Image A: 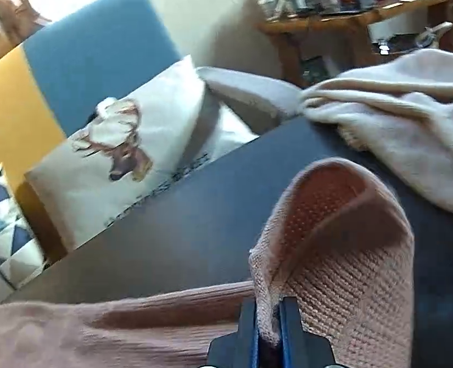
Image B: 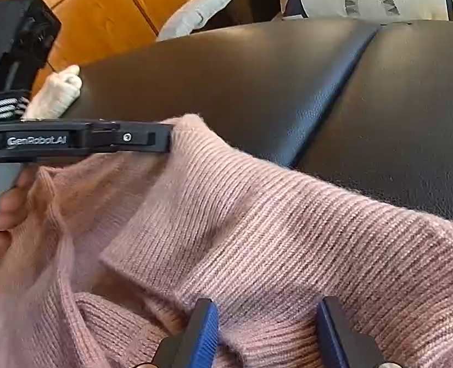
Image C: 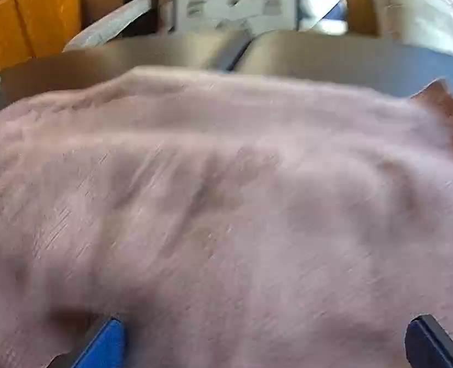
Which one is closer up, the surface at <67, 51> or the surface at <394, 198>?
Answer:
the surface at <394, 198>
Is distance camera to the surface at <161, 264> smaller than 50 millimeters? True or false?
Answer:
false
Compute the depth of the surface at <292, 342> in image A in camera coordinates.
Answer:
87 millimeters
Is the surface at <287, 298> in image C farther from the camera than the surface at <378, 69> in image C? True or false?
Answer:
false
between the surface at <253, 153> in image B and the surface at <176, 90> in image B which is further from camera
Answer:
the surface at <176, 90> in image B
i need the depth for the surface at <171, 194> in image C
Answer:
148 millimeters
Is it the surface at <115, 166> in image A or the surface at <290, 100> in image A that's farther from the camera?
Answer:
the surface at <115, 166> in image A
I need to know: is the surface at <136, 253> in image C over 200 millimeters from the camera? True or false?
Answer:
false
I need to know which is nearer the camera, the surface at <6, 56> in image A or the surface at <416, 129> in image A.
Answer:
the surface at <416, 129> in image A
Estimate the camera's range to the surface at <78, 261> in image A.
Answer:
389 millimeters
